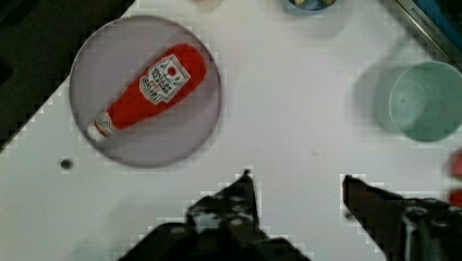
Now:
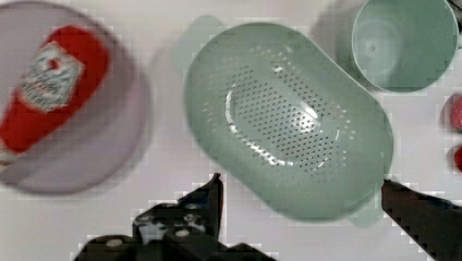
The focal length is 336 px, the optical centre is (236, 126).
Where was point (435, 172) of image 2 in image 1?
[309, 153]
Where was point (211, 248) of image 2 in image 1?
on the gripper
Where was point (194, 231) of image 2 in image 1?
on the gripper
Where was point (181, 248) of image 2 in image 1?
on the gripper
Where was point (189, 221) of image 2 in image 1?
on the gripper
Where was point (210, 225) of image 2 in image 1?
on the gripper
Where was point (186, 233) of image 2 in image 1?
on the gripper
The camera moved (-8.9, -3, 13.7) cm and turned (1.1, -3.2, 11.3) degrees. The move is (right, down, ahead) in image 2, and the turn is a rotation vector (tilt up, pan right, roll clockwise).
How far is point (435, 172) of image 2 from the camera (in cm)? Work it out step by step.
Match in image 1: (309, 153)
Lens distortion: small
Corrected for the turn = (309, 153) rotated by (-1.1, 3.2, -11.3) degrees = (334, 143)
Disparity in x = 334 - 435 = -101 px
Pixels from centre = 334 - 236 = 98 px
Depth = (focal length * move right - pixels from centre * move ahead) / disparity = (336 * (-8.9) - 98 * 13.7) / (-101) = (-2990.4 - 1342.6) / (-101) = -4333 / (-101) = 42.9 cm
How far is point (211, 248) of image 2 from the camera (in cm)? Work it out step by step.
Match in image 1: it moves with the camera, so can't triangulate
Depth ~ 9.0 cm
